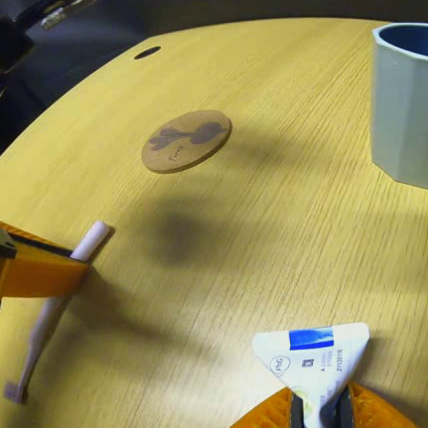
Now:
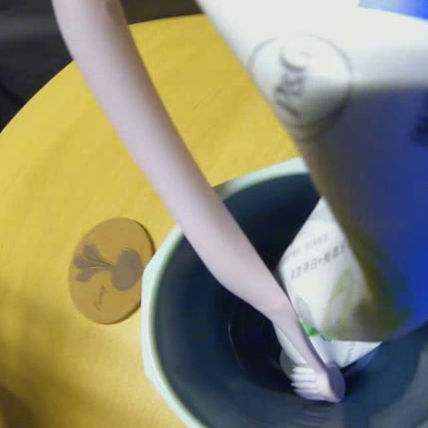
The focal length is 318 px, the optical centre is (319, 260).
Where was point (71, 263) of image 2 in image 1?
[145, 144]
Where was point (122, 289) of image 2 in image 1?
[200, 143]
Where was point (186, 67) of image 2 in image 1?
[226, 47]
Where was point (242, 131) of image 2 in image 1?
[286, 68]
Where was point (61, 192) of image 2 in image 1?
[130, 114]
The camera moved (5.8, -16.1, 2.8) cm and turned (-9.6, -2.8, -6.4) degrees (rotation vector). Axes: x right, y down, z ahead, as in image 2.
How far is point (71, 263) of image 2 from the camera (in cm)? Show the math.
Match in image 1: (145, 144)
Lens distortion: too large to triangulate
Estimated depth ≈ 17.2 cm
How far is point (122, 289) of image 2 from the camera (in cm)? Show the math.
Match in image 1: (200, 143)
Lens distortion: too large to triangulate
Estimated depth ≈ 16.7 cm
